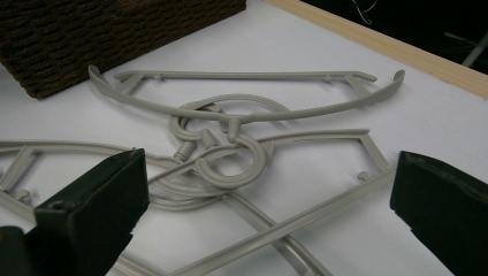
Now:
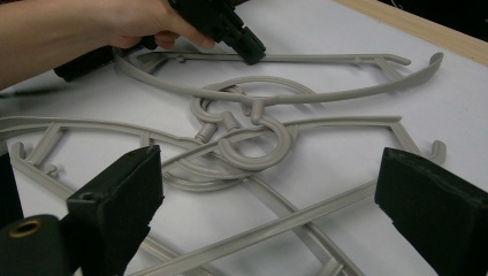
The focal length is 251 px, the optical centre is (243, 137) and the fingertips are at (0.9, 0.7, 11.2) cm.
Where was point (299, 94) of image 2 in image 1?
[274, 112]
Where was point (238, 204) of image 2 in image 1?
[218, 220]
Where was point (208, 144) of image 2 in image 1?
[187, 162]
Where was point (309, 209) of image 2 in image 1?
[287, 222]
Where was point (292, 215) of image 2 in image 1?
[272, 229]
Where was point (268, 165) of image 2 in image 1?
[245, 182]
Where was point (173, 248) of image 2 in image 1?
[153, 270]
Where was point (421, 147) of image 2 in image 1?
[388, 158]
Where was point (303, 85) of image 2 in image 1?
[278, 103]
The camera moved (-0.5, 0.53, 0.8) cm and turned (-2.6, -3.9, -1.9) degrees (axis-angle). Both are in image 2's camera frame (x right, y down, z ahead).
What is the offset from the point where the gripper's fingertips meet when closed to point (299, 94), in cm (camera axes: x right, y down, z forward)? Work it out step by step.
Match in image 1: (274, 112)
Lens distortion: small
Without the rotation = (274, 112) rotated by (2.6, 3.9, 1.9) degrees = (293, 101)
Disparity in y = 101 - 94 = 7 px, too small to triangulate
Depth ≈ 28.1 cm
Right of the camera = (x - centre x) · depth / focal length = (299 - 243) · 28.1 / 251 = 6.3 cm
Down from the camera = (y - centre y) · depth / focal length = (94 - 137) · 28.1 / 251 = -4.8 cm
Offset = (right, down, depth) - fingertips = (6.3, -4.8, 28.1) - (0.9, 0.7, 11.2) = (5.4, -5.5, 16.9) cm
Between the fingers? no
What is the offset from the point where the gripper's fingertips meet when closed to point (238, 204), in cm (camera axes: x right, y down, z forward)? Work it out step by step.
Match in image 1: (218, 220)
Lens distortion: small
Without the rotation = (218, 220) rotated by (2.6, 3.9, 1.9) degrees = (233, 207)
Disparity in x = 233 - 238 = -5 px, too small to triangulate
Depth ≈ 22.3 cm
Right of the camera = (x - centre x) · depth / focal length = (238 - 243) · 22.3 / 251 = -0.4 cm
Down from the camera = (y - centre y) · depth / focal length = (204 - 137) · 22.3 / 251 = 6.0 cm
Offset = (right, down, depth) - fingertips = (-0.4, 6.0, 22.3) - (0.9, 0.7, 11.2) = (-1.3, 5.3, 11.1) cm
Between the fingers? no
